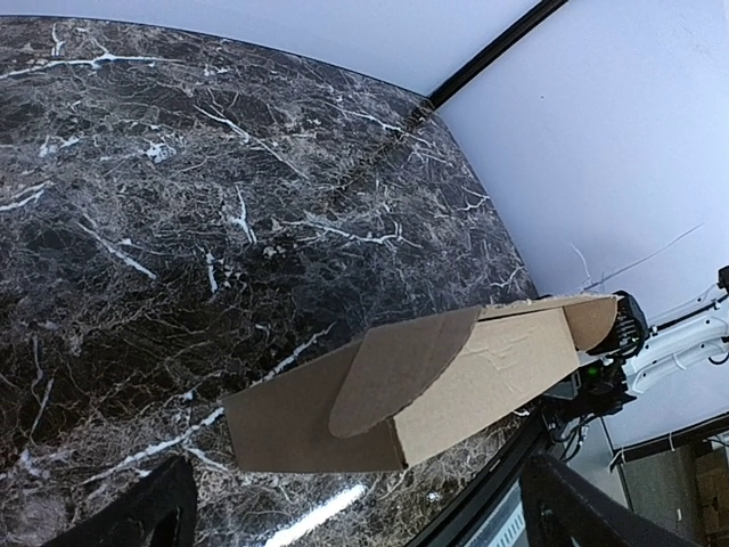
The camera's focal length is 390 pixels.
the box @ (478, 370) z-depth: 204 millimeters
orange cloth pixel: Not in view
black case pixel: Can't see any black case
